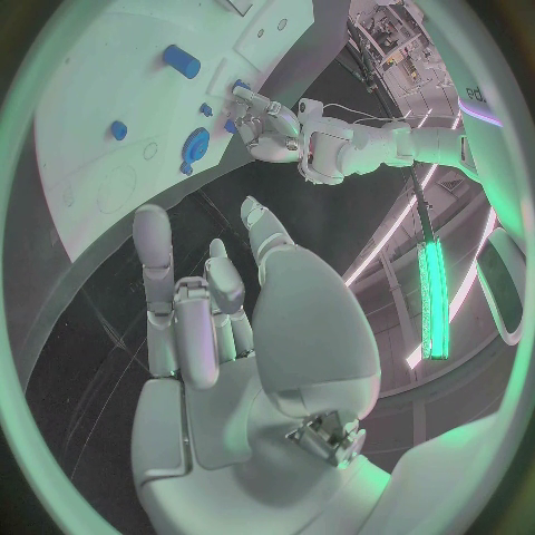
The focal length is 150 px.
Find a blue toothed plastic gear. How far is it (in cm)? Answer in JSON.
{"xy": [195, 145], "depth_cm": 21.8}
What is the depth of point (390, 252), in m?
2.635
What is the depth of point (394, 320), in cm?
207.2
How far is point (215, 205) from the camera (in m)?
0.899
